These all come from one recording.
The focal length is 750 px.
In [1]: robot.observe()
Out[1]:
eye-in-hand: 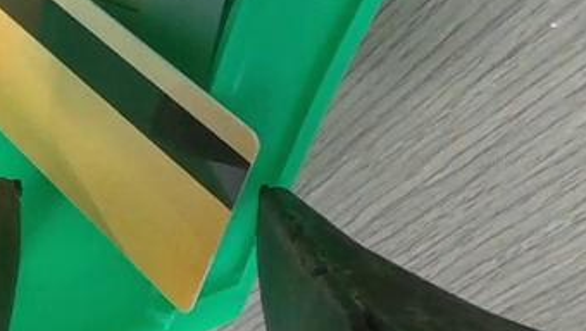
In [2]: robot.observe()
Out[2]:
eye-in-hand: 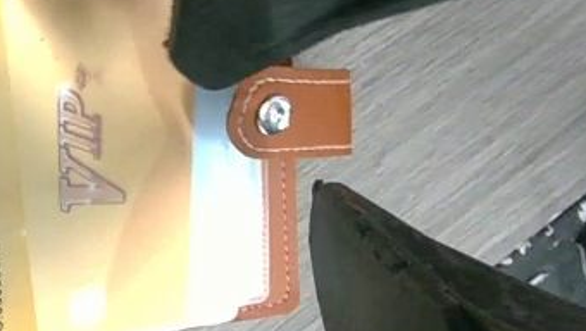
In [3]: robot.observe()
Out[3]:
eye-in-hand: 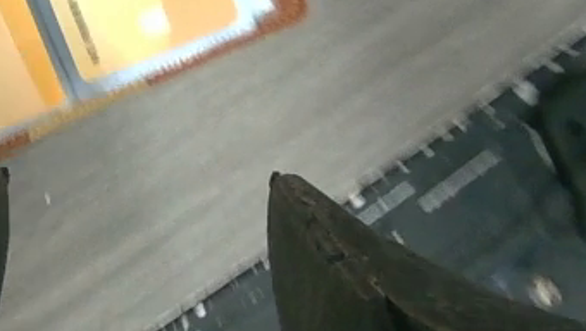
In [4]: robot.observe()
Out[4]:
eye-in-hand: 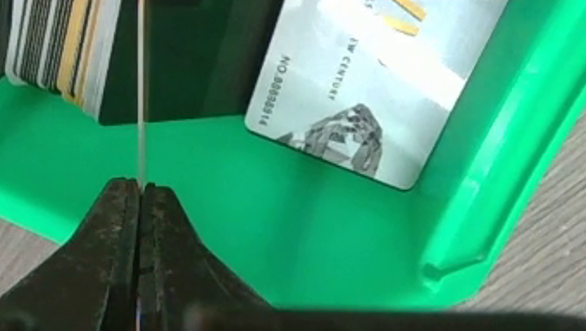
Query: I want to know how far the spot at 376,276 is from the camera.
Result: Depth: 212mm.
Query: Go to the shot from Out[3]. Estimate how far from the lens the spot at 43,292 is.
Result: Approximately 235mm.
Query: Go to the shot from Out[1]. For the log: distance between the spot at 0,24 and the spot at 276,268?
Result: Looks like 87mm.
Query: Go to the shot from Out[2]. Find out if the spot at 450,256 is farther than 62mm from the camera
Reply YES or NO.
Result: YES.
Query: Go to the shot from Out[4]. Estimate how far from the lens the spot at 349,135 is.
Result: Roughly 227mm.
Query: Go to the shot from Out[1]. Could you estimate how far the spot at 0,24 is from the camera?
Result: The depth is 157mm.
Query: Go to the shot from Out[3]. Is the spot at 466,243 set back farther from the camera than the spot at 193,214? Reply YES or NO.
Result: YES.
